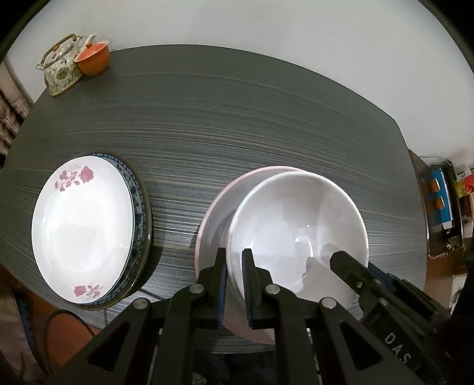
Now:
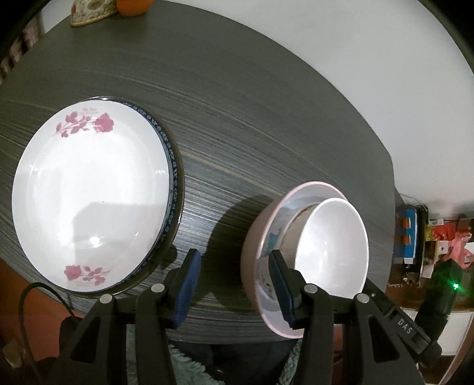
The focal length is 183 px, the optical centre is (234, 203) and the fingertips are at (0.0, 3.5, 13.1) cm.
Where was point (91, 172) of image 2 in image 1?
[84, 213]
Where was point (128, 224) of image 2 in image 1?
[113, 247]
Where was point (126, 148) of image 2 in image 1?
[105, 188]
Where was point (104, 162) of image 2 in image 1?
[92, 203]
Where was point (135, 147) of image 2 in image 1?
[111, 186]
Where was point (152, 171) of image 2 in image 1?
[124, 202]
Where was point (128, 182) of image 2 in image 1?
[110, 214]
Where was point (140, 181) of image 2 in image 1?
[118, 210]
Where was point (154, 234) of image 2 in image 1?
[127, 253]
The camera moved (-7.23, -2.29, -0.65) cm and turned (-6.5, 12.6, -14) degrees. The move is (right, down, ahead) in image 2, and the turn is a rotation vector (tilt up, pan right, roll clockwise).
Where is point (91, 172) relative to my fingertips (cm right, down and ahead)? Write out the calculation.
In image 1: (84, 213)
Lens distortion: too large to triangulate
Estimated depth ≈ 11.9 cm
Right of the camera ≈ -12.3 cm
Down from the camera ≈ -2.7 cm
Offset = (right, down, depth) − fingertips = (-12.3, -2.7, 11.9) − (0.0, 3.5, 13.1) = (-12.3, -6.2, -1.2) cm
Between the fingers? no
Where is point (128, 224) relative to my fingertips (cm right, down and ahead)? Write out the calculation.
In image 1: (113, 247)
Lens distortion: too large to triangulate
Estimated depth ≈ 13.1 cm
Right of the camera ≈ -8.7 cm
Down from the camera ≈ 1.7 cm
Offset = (right, down, depth) − fingertips = (-8.7, 1.7, 13.1) − (0.0, 3.5, 13.1) = (-8.7, -1.8, 0.0) cm
Between the fingers? no
